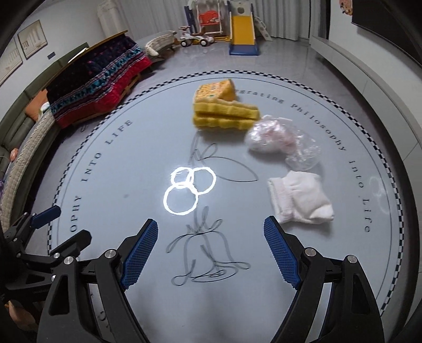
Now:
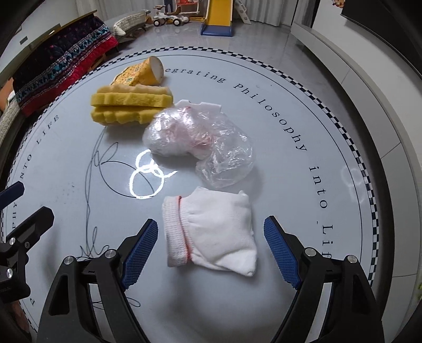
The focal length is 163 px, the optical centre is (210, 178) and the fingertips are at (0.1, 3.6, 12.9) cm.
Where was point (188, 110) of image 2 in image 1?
[278, 121]
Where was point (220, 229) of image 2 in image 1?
[312, 191]
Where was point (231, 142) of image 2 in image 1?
[306, 143]
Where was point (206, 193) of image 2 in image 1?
[297, 173]
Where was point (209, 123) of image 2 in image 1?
[291, 131]
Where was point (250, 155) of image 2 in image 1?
[319, 150]
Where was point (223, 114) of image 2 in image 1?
[293, 126]
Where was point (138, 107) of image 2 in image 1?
[237, 117]
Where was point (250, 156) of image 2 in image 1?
[319, 151]
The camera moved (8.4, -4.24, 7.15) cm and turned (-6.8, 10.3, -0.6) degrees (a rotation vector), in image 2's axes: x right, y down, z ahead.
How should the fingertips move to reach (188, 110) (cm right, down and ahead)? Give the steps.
Match in image 1: (278, 121)
Lens distortion: too large to triangulate
Depth by eye ≈ 15.0 cm
Right of the camera ≈ -2.2 cm
Down from the camera ≈ -6.7 cm
From the fingertips = (right, down, depth) - fingertips = (-2.2, -6.7, 15.0) - (0.1, 3.6, 12.9) = (-2.3, -10.3, 2.1) cm
Between the fingers? no
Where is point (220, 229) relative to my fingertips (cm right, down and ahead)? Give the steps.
Match in image 1: (312, 191)
Lens distortion: large, but it mostly cancels out here
Without the rotation = (312, 191) rotated by (6.8, -10.3, 0.6) degrees = (275, 172)
Parallax in y = 172 - 229 = -57 px
Pixels from centre = 172 - 178 = -6 px
Depth = (focal length * move down - pixels from centre * move ahead) / parallax = (163 * (-4.24) - (-6) * 7.15) / (-57) = (-691.12 - (-42.9)) / (-57) = -648.22 / (-57) = 11.4 cm
Right of the camera = (x - centre x) * depth / focal length = (220 - 210) * 11.4 / 163 = 0.7 cm
Down from the camera = (y - centre y) * depth / focal length = (229 - 178) * 11.4 / 163 = 3.6 cm
From the fingertips = (right, down, depth) - fingertips = (0.7, 3.6, 11.4) - (0.1, 3.6, 12.9) = (0.6, 0.0, -1.5) cm
Between the fingers? yes
